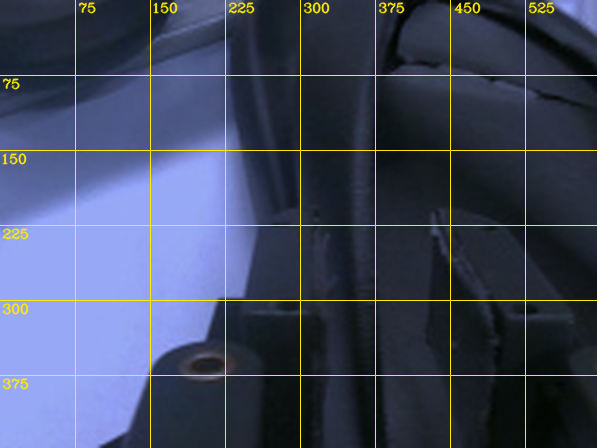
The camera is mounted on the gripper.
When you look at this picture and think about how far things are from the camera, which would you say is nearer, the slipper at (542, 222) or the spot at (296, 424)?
The spot at (296, 424).
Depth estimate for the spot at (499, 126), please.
19.6 cm.
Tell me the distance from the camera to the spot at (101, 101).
21.9 cm.
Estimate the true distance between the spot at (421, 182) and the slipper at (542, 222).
3.5 cm.
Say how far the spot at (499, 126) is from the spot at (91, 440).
13.8 cm.
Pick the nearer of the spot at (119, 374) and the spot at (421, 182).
The spot at (119, 374).
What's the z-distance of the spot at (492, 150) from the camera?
19.2 cm.
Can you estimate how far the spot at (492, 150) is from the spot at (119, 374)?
11.8 cm.
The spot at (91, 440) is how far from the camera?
15.1 cm.
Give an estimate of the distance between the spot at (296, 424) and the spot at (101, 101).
16.4 cm.
